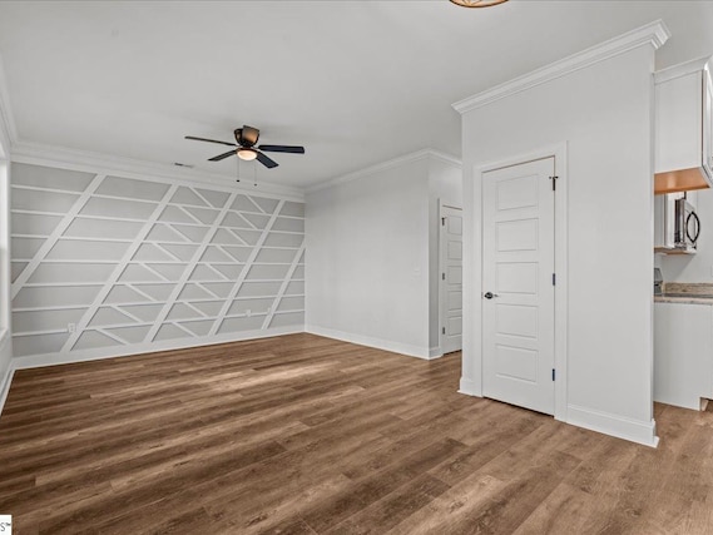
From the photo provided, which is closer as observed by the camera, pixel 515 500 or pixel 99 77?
pixel 515 500

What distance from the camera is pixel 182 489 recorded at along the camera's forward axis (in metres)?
2.16

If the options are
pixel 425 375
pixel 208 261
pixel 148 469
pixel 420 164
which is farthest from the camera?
pixel 208 261

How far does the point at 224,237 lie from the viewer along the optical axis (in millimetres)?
6706

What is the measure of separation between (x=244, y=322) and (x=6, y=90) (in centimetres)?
453

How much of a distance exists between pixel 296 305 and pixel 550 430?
17.9ft

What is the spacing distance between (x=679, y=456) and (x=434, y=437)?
1.59 meters

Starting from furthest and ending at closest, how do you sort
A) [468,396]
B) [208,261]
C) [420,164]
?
[208,261], [420,164], [468,396]

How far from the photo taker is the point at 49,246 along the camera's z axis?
5117 mm

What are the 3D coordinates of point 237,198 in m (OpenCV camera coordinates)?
(-2.18, -1.25, 6.86)

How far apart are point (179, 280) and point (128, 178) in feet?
5.69

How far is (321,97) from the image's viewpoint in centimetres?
375

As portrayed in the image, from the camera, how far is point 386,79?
3414 mm

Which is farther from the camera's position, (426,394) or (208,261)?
(208,261)

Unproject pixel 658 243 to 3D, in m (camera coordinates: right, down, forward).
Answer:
(2.94, -0.23, 3.74)

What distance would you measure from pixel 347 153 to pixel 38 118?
145 inches

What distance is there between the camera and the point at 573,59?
307 cm

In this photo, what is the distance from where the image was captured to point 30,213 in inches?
197

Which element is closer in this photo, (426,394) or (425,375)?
(426,394)

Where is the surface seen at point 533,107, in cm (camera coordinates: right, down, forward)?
(157, -143, 339)

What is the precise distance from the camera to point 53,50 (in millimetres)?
2903

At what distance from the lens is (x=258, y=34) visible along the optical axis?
9.10 feet

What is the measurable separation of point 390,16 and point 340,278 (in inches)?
189
